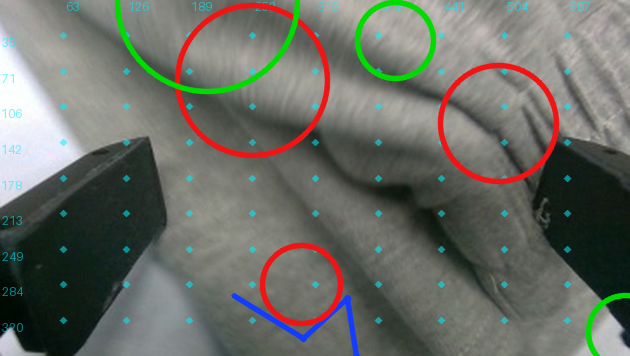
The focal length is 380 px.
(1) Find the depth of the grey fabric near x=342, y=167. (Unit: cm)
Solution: Approximately 8 cm
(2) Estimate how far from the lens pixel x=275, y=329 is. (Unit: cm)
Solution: Approximately 9 cm
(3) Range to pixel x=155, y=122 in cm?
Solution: Approximately 10 cm
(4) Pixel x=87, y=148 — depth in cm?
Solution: Approximately 10 cm
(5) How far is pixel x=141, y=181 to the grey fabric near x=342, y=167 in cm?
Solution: Approximately 4 cm
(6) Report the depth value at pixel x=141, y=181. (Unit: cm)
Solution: Approximately 8 cm
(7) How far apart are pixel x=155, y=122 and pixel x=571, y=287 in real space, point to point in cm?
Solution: Approximately 11 cm
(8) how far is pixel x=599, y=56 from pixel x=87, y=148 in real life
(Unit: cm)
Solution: Approximately 13 cm
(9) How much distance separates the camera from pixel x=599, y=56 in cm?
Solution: Approximately 9 cm
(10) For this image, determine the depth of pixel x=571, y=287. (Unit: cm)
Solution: Approximately 9 cm
